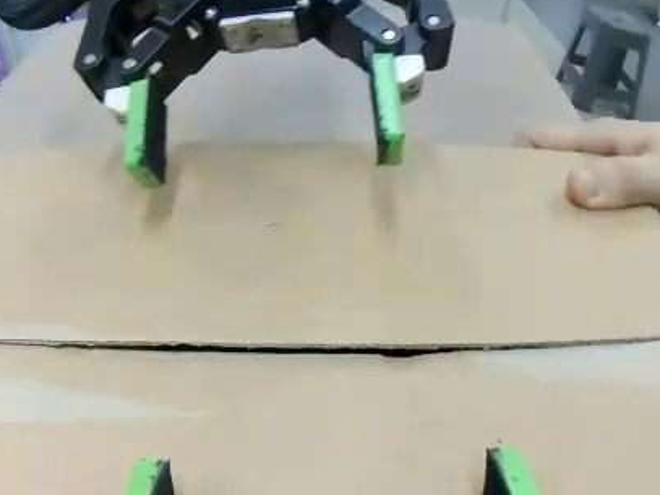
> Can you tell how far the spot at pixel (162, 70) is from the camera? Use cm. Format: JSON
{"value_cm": 22.4}
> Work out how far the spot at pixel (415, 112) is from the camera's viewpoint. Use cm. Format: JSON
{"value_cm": 50.6}
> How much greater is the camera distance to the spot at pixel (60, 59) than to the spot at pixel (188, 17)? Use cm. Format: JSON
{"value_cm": 36.7}
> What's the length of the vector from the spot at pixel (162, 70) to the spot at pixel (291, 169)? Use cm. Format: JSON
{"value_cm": 6.9}
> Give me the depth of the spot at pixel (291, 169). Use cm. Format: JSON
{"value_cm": 25.2}
